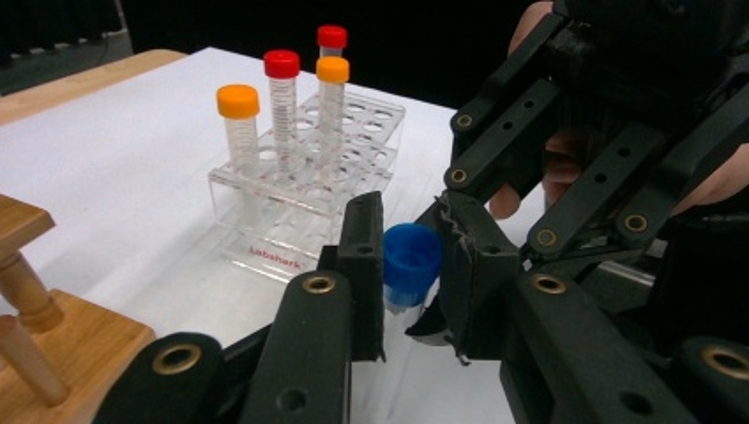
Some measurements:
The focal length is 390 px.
Prompt: For a two-finger grasp, how wide is the orange cap near <237, 101>?
Response: 2.0 cm

Prompt: Tell me: the blue cap near <412, 242> or the orange cap near <237, 101>, which is nearer the camera?
(a) the blue cap
(b) the orange cap
Response: a

